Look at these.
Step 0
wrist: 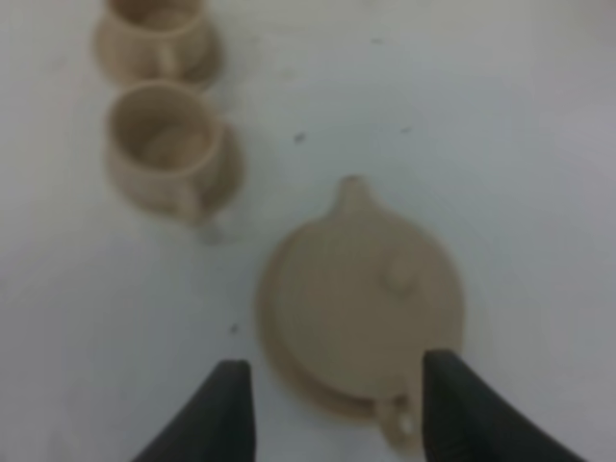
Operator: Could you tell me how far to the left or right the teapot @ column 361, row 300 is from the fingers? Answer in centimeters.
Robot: right by 2.2
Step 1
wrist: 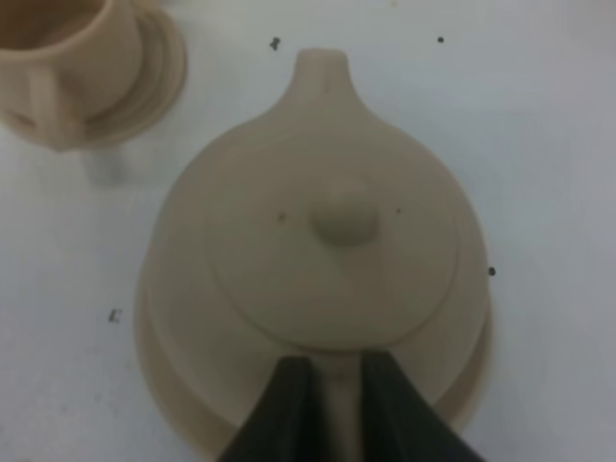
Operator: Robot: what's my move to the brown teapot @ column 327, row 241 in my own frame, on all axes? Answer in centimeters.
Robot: right by 0.2 / up by 2.4 / forward by 1.5
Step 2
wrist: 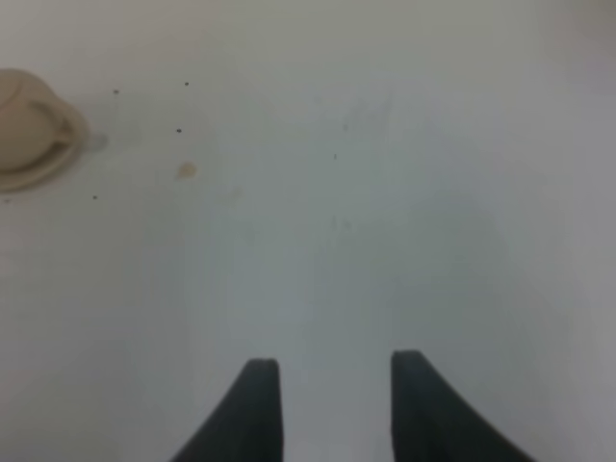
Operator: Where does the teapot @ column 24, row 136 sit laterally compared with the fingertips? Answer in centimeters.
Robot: left by 21.2
